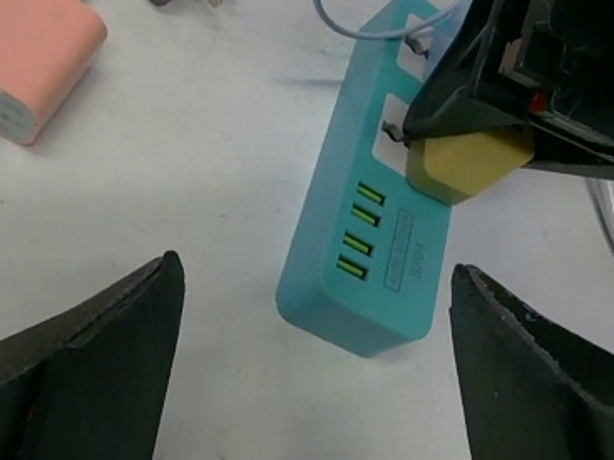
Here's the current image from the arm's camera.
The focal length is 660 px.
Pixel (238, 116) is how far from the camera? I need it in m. 0.257 m
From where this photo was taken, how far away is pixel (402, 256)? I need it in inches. 9.2 in
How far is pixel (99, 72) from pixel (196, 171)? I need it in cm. 4.8 cm
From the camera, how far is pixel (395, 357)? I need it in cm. 25.7 cm
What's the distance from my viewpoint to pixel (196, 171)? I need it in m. 0.239 m
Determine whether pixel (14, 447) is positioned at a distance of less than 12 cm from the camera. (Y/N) Y
